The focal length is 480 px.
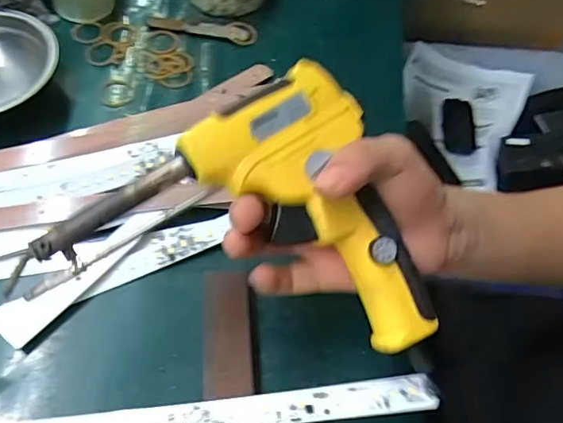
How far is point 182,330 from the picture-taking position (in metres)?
0.311

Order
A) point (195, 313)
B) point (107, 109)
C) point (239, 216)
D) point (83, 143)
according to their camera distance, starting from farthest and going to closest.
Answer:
point (107, 109) > point (83, 143) > point (195, 313) > point (239, 216)

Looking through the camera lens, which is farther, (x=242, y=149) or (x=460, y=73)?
(x=460, y=73)

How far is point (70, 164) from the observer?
345 mm

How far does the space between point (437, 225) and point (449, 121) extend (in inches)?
28.33

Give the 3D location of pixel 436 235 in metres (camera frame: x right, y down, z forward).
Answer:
(0.080, 0.014, 0.285)

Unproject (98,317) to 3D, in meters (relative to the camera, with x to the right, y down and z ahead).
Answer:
(-0.122, 0.071, 0.303)

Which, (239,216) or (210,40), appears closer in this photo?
(239,216)

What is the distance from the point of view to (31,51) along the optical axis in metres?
0.410

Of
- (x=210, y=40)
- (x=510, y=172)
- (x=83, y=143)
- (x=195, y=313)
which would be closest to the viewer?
(x=195, y=313)

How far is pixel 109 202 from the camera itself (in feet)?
0.729

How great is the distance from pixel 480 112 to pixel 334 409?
0.820 meters

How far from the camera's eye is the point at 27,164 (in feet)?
1.127

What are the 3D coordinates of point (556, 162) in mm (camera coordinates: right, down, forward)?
(411, -72, 864)

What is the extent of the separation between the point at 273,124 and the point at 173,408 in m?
0.169

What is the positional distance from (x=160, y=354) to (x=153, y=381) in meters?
0.018

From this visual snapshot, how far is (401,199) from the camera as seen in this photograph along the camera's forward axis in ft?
0.878

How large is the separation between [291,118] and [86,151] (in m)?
0.189

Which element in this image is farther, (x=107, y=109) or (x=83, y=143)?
(x=107, y=109)

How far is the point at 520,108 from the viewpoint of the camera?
0.994 m

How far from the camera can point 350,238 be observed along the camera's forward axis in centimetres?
25.2

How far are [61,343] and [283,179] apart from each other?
7.03 inches

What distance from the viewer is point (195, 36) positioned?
474mm
